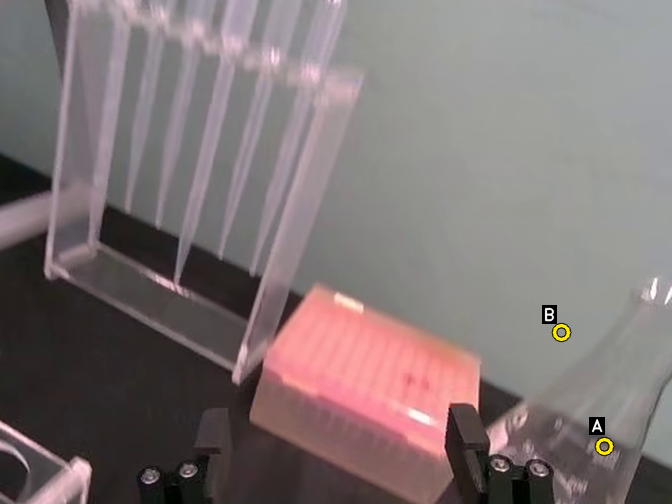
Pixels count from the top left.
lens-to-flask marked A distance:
263 mm
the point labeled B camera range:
688 mm
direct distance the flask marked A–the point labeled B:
452 mm
